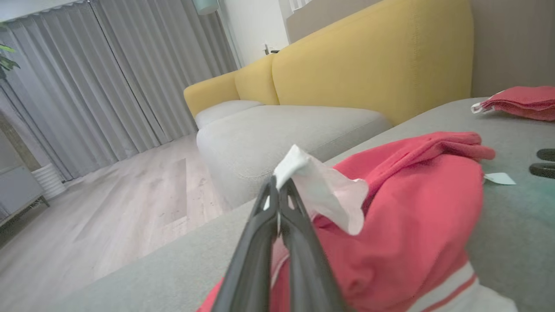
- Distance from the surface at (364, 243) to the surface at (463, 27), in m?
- about 0.859 metres
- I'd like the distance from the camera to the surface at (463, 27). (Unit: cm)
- about 62.0 centimetres
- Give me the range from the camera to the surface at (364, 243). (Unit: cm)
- about 12.8 centimetres
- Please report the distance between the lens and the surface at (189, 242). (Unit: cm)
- about 32.0 centimetres
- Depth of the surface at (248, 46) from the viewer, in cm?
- about 258.8 centimetres
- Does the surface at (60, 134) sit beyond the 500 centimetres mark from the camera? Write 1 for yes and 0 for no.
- 0
